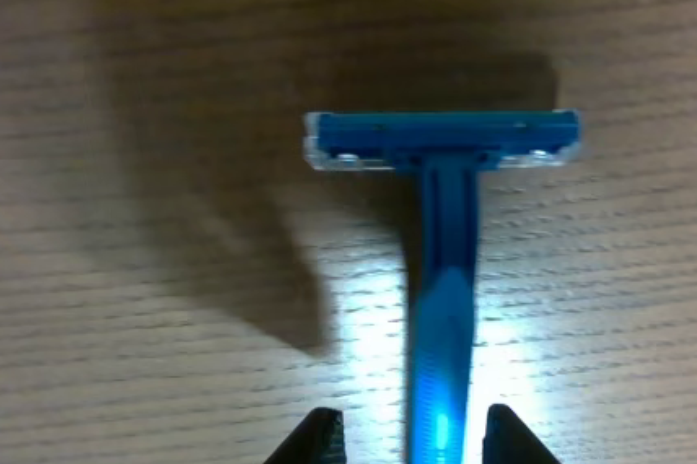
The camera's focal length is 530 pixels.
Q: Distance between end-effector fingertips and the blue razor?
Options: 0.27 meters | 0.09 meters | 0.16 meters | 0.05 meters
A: 0.05 meters
